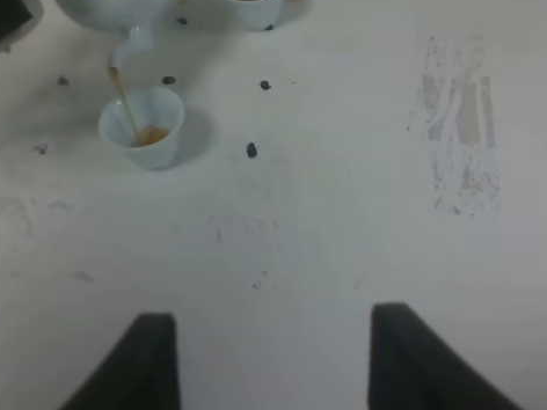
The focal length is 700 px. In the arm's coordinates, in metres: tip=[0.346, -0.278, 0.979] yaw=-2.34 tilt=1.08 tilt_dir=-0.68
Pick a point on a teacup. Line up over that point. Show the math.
Teacup: at (144, 122)
Spot straight below the gripper: below the image
Gap right in the image ~ -0.113 m
Gap up in the image ~ 0.280 m
Image right, in the arm's axes = (cos(yaw), sin(yaw)) = (cos(-2.34), sin(-2.34)) = (-0.696, -0.718)
Image up, in the arm's axes = (-sin(yaw), cos(yaw)) = (0.718, -0.696)
Move = gap right * image right + gap up * image up = -0.113 * (-0.696, -0.718) + 0.280 * (0.718, -0.696) = (0.280, -0.114) m
Goal = tip + move = (0.346, -0.278) + (0.280, -0.114) = (0.626, -0.392) m
Length of the move = sqrt(0.280**2 + (-0.114)**2) = 0.302 m
Lined up before moving (within 0.02 m)? 0.302 >= 0.02, so no
